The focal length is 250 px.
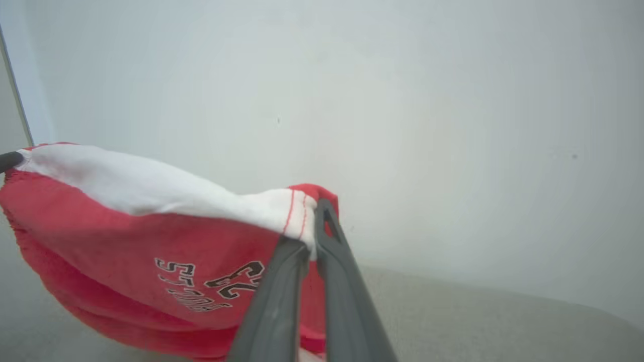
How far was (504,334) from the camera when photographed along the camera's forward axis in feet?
0.857

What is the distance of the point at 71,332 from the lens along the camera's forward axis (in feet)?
0.814

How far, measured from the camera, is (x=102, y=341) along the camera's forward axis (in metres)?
0.242

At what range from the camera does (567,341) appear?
0.253 metres

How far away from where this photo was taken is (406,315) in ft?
0.928

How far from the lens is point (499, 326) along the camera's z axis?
0.888 ft

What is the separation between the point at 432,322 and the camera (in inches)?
10.83

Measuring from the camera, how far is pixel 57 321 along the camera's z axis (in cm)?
25.9
